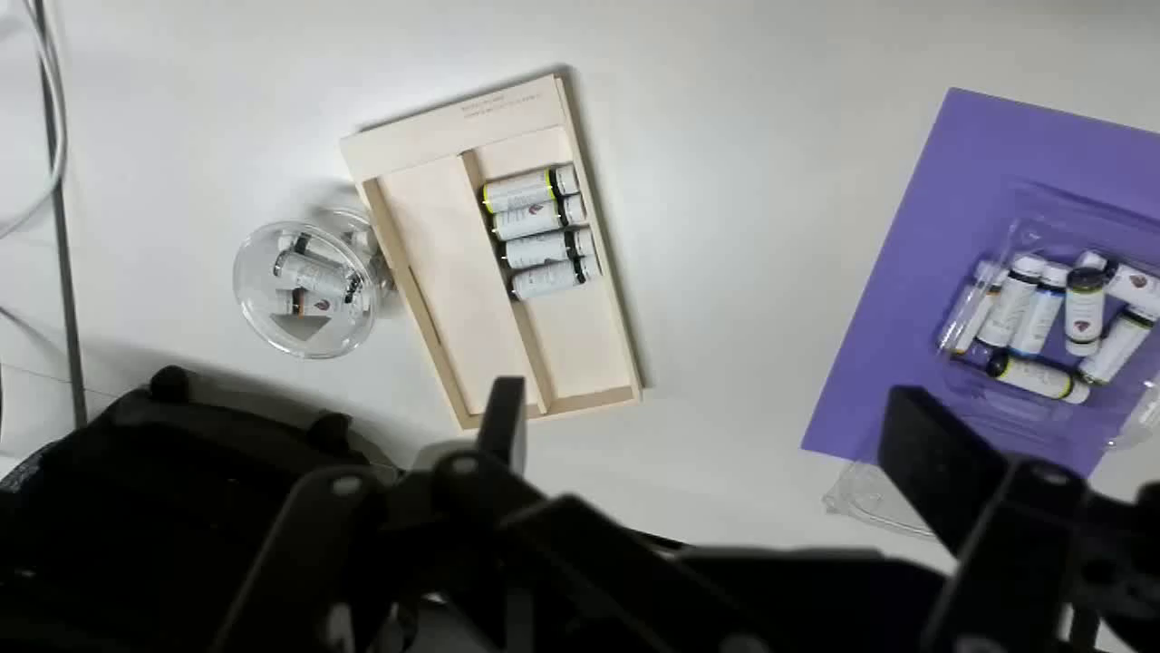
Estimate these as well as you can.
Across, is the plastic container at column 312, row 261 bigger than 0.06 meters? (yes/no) Yes
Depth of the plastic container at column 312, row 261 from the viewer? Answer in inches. I'd say 21.7 inches.
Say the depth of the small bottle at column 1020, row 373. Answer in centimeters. 55.5 centimeters.
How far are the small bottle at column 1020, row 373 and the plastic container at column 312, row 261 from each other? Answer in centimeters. 59.6 centimeters
